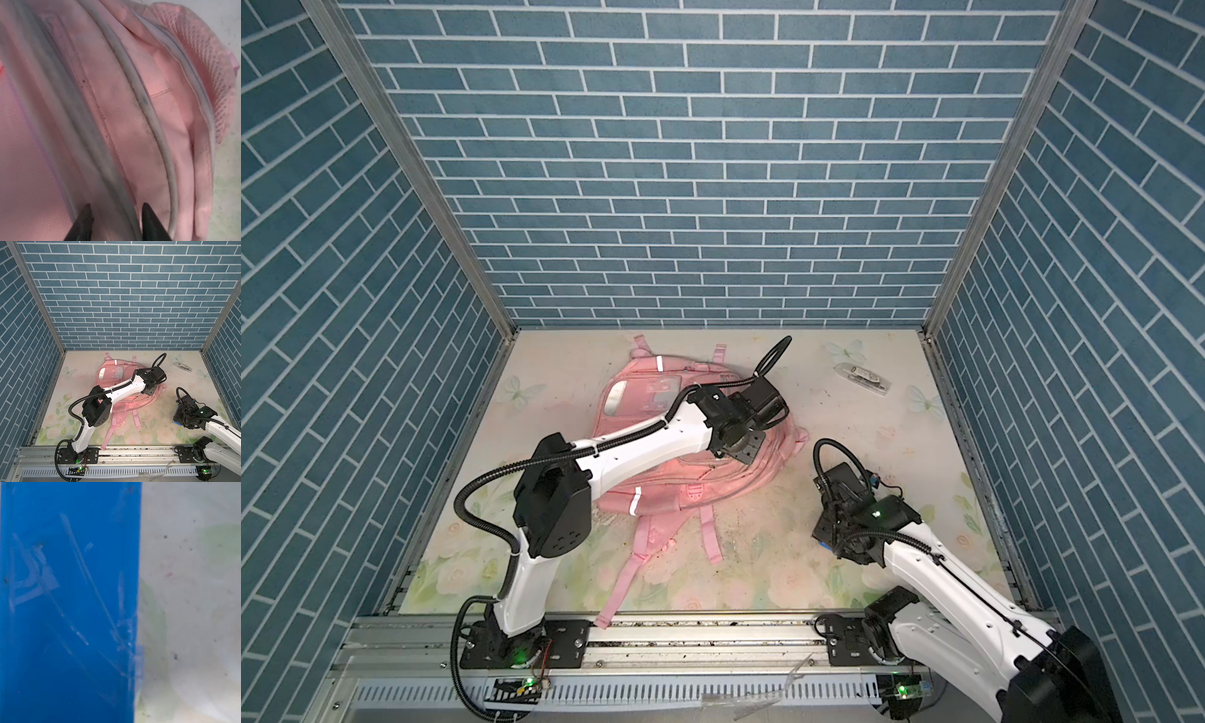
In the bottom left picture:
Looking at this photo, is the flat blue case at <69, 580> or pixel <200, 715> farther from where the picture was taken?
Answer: pixel <200, 715>
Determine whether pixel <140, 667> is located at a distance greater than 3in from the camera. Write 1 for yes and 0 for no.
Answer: 1
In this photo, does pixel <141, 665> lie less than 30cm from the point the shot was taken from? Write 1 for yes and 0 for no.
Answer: 1
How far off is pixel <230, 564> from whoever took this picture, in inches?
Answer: approx. 5.0in
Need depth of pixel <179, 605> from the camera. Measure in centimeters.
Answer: approx. 12.7cm
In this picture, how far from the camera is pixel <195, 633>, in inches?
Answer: approx. 5.1in
